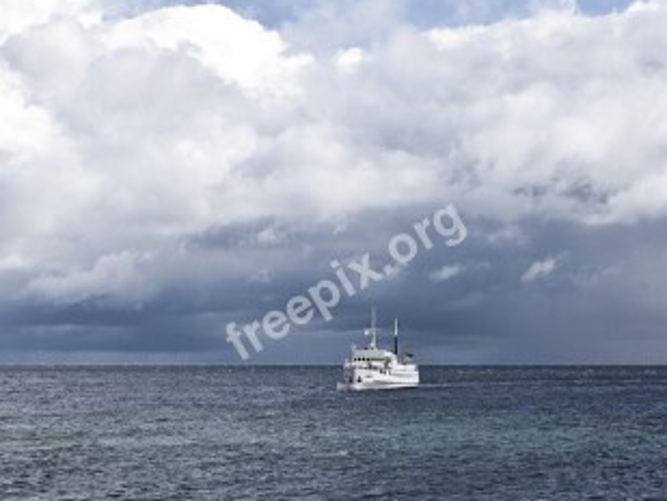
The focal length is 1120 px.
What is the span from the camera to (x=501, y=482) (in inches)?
1272

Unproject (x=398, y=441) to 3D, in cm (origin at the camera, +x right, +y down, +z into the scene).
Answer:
(289, 854, 4903)

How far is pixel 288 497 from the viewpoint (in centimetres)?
2928

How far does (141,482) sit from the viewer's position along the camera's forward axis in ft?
111

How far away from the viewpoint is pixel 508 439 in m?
49.7

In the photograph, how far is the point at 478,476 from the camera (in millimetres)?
34173

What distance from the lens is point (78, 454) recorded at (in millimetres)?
44625

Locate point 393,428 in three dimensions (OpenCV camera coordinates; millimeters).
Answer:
(3212, 9485, 58417)

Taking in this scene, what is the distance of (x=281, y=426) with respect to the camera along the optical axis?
202ft

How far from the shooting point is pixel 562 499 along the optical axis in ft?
91.9

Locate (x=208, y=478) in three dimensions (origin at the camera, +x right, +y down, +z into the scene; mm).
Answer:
(-3936, 7221, 34960)

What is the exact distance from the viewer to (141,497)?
30.1m

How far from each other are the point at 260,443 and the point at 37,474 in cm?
1358
